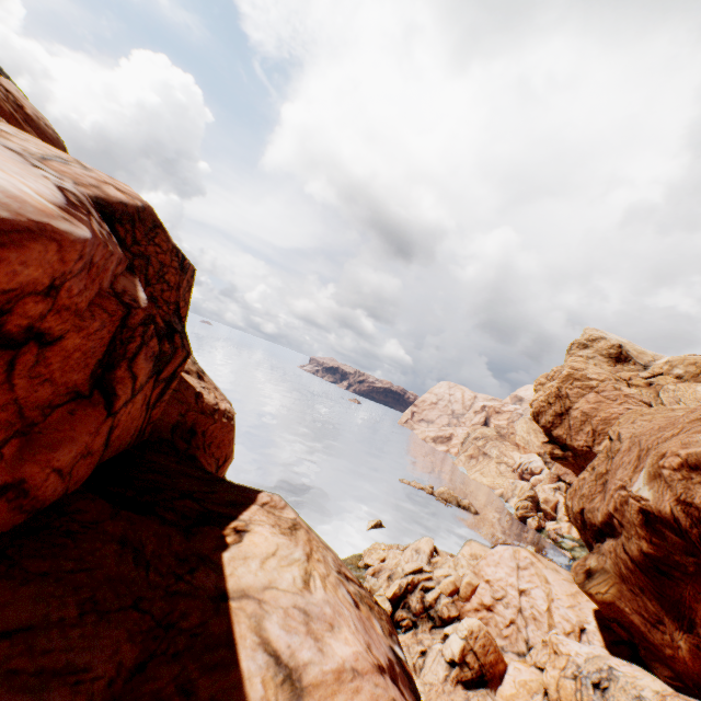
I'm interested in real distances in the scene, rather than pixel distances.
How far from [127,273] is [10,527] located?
6.50m

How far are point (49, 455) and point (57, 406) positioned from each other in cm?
100

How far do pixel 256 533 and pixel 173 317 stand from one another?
748 cm

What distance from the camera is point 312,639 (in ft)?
23.4

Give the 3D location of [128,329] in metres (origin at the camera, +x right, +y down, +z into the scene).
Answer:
(-5.78, -0.56, 9.13)

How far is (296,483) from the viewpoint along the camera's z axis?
178 feet

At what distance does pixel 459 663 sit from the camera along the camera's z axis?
24.2m

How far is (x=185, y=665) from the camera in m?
5.91

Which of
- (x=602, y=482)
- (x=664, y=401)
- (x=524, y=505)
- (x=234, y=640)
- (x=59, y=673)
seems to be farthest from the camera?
(x=524, y=505)

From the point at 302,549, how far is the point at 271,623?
240 centimetres

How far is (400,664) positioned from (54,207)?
1246cm

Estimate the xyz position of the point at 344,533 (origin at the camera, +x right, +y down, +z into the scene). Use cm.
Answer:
(-77, 2341, 4472)

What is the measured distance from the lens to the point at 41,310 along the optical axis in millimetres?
5969

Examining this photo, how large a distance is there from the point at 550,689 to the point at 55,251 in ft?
107

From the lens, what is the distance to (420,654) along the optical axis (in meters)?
26.5

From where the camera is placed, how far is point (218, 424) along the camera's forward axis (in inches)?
743

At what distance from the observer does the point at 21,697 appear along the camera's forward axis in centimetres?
439

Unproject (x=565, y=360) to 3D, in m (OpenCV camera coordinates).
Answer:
(41.72, 2.02, 67.94)

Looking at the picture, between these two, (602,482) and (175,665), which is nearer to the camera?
(175,665)

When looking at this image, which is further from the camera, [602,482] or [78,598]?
[602,482]

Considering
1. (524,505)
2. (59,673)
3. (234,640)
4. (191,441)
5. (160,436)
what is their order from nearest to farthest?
(59,673)
(234,640)
(160,436)
(191,441)
(524,505)

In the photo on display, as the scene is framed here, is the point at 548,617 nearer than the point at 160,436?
No

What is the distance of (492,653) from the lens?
24.9 metres
